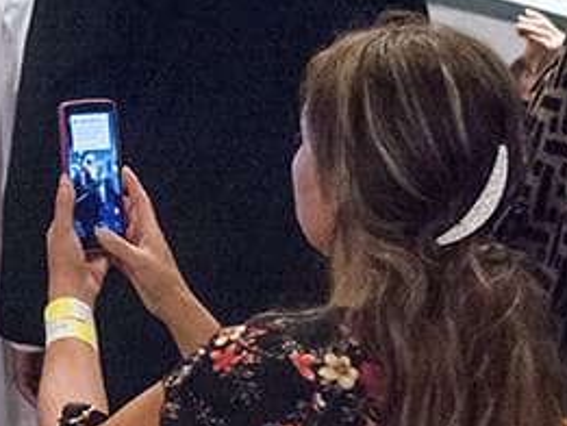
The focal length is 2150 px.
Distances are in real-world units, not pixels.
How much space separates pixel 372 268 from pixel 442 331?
73 millimetres

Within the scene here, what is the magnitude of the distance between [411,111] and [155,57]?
911mm

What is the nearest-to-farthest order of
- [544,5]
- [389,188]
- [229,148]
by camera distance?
[389,188], [229,148], [544,5]

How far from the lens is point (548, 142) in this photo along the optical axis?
6.04ft

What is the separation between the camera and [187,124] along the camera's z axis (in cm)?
255

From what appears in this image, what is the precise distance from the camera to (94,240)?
6.67 feet

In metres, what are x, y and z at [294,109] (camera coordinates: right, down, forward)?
(0.01, -0.12, 2.60)

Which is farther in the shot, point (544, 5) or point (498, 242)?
point (544, 5)

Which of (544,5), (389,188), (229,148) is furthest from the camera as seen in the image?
(544,5)

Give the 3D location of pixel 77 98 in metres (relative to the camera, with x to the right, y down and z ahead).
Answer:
(-0.24, -0.13, 2.47)

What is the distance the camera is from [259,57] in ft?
8.48

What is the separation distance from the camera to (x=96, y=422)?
182 centimetres

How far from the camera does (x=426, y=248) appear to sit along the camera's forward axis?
1.71 m

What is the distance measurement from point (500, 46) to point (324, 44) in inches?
173

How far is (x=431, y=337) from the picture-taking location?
1683mm

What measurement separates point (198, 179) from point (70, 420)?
750 millimetres

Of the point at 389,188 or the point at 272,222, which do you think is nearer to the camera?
the point at 389,188

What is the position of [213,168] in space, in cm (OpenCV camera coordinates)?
(-8, -5, 254)

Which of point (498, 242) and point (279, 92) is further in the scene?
point (279, 92)

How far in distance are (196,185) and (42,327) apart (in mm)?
248

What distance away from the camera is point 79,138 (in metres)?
2.10

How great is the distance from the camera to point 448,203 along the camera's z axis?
1.72 meters

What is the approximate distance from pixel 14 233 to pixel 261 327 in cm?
85
